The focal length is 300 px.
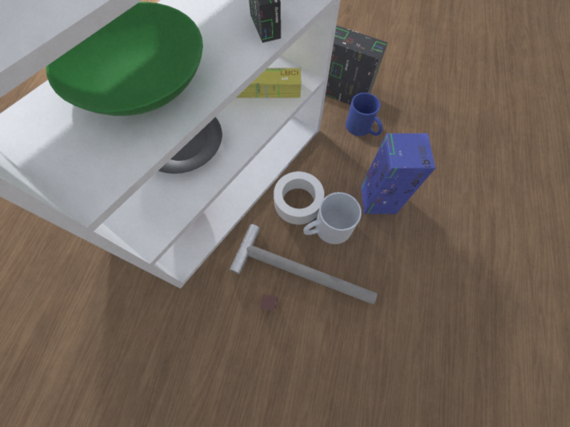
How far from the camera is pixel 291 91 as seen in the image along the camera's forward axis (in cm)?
60.6

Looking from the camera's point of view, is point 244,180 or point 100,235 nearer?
point 100,235

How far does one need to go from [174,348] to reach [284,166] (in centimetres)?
46.6

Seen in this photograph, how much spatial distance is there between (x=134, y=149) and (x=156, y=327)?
15.92 inches

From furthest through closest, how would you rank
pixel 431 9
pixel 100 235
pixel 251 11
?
pixel 431 9 > pixel 251 11 > pixel 100 235

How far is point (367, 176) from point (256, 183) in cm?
26.0

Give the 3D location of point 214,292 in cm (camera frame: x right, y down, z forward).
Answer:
(-14.9, 16.9, 64.8)

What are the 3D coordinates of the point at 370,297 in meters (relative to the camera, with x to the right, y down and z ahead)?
(0.173, 0.171, 0.619)

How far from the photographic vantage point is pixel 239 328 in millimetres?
620

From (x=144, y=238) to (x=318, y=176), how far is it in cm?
42.5

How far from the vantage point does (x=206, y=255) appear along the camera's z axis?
66.9 cm

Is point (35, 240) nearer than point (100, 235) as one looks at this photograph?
No

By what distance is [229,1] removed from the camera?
19.00 inches

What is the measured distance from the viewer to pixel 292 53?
64.4 centimetres

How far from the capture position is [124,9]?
23.7cm

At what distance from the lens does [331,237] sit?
25.63 inches

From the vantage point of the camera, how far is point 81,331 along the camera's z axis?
619mm
